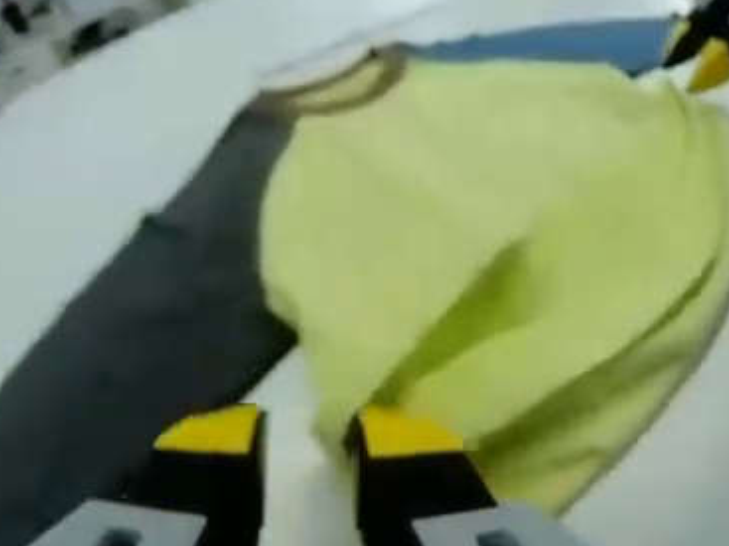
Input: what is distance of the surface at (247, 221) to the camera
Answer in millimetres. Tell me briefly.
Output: Seen from the camera, the surface at (247, 221) lies at a depth of 227 mm.
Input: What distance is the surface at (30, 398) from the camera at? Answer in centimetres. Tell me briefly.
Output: The distance from the camera to the surface at (30, 398) is 16.5 cm.
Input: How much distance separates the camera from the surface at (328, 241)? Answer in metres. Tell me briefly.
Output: In camera coordinates, the surface at (328, 241) has a depth of 0.200 m.
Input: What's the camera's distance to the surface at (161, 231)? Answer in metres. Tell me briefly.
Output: Seen from the camera, the surface at (161, 231) lies at a depth of 0.236 m.
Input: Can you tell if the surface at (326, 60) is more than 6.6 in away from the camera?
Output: Yes.
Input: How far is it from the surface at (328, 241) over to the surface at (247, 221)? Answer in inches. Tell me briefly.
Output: Taking depth into account, the surface at (328, 241) and the surface at (247, 221) are 2.2 in apart.
